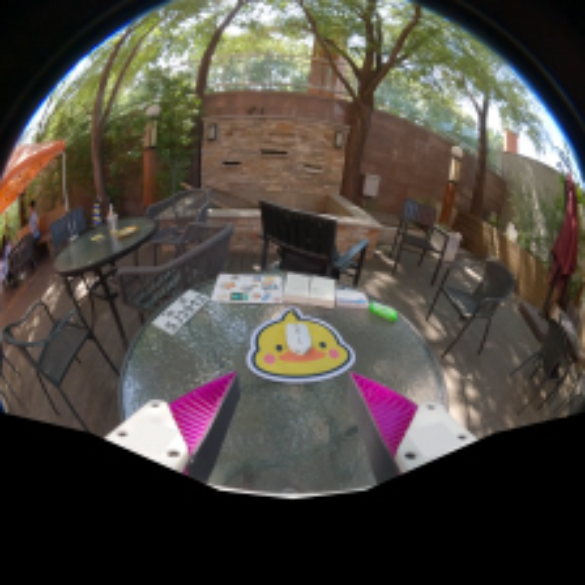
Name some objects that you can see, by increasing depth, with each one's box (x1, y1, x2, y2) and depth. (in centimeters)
- round glass table: [120, 300, 449, 494]; 34.1 cm
- yellow duck mouse pad: [248, 308, 355, 384]; 50.2 cm
- white computer mouse: [285, 324, 311, 355]; 53.4 cm
- sticker sheet: [151, 290, 209, 334]; 54.9 cm
- green highlighter: [368, 300, 397, 321]; 65.2 cm
- open book: [285, 272, 337, 308]; 68.3 cm
- sticker sheet: [212, 274, 282, 303]; 69.0 cm
- black chair: [118, 225, 235, 321]; 109.8 cm
- black chair: [259, 201, 368, 287]; 118.8 cm
- black chair: [146, 188, 212, 266]; 220.2 cm
- black chair: [389, 198, 449, 285]; 347.9 cm

